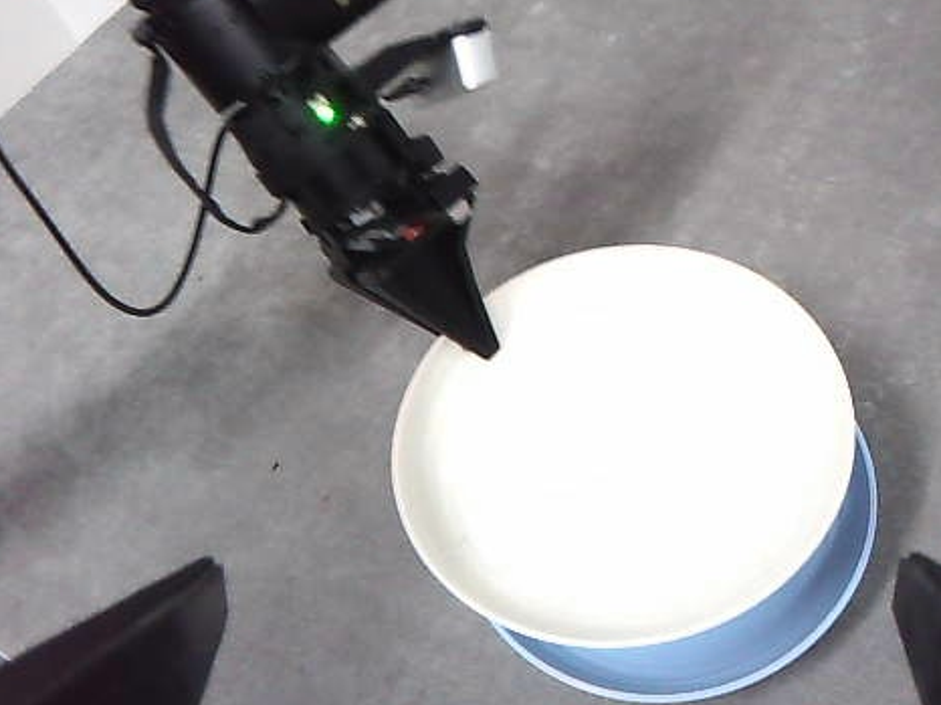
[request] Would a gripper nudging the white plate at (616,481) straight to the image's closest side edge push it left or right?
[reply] right
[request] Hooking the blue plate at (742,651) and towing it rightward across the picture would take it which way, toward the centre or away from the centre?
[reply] away from the centre
